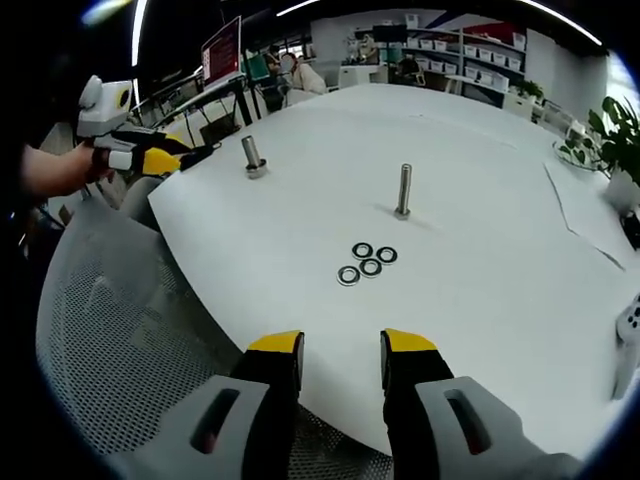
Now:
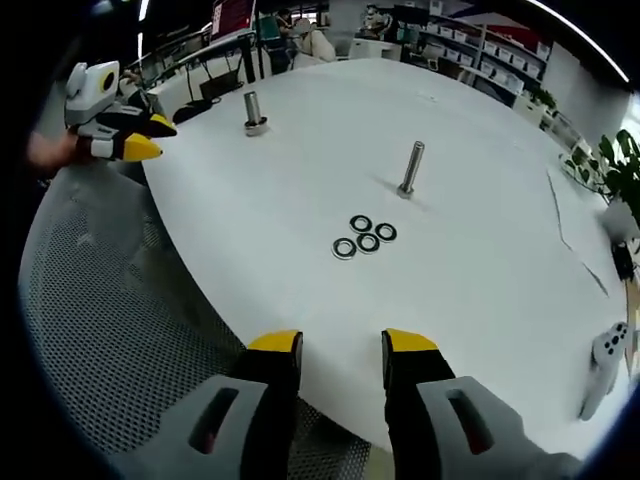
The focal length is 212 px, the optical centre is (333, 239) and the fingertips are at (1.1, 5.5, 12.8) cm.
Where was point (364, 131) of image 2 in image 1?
[358, 161]
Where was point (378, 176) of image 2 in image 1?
[375, 203]
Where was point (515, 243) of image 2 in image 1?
[518, 243]
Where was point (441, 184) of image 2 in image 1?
[436, 200]
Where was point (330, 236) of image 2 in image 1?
[334, 266]
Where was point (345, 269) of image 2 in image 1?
[349, 294]
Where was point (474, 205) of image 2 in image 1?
[472, 214]
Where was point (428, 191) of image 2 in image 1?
[424, 209]
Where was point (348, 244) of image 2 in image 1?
[352, 271]
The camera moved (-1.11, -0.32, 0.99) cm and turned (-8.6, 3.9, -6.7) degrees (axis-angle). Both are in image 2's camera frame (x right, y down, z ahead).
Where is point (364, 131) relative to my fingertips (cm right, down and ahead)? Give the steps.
In image 1: (358, 161)
Lens distortion: small
Without the rotation = (358, 161) rotated by (8.6, -3.9, 6.7) degrees = (356, 126)
Disparity in x = 356 - 364 = -8 px, too small to triangulate
Depth by eye ~ 28.0 cm
Right of the camera ~ 4.5 cm
Down from the camera ~ -15.8 cm
From the fingertips = (right, down, depth) - fingertips = (4.5, -15.8, 28.0) - (1.1, 5.5, 12.8) = (3.4, -21.3, 15.2) cm
Between the fingers? no
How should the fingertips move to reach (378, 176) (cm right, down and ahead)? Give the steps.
In image 1: (375, 203)
Lens distortion: too large to triangulate
Depth by eye ~ 22.3 cm
Right of the camera ~ 5.0 cm
Down from the camera ~ -6.9 cm
From the fingertips = (right, down, depth) - fingertips = (5.0, -6.9, 22.3) - (1.1, 5.5, 12.8) = (3.9, -12.4, 9.5) cm
Between the fingers? no
